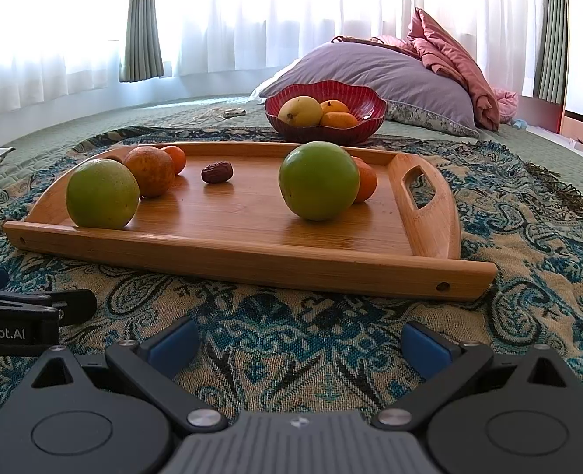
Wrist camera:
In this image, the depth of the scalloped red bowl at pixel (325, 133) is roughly 19.1 inches.
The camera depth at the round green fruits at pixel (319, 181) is 8.6 inches.
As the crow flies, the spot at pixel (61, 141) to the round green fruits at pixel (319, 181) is 35.0 inches.
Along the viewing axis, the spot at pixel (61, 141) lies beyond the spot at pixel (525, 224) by 19.6 inches.
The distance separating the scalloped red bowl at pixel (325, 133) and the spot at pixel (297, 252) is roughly 14.2 inches.
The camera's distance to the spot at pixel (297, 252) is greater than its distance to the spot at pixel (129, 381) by 4.1 inches.
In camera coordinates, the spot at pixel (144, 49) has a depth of 54.9 inches.
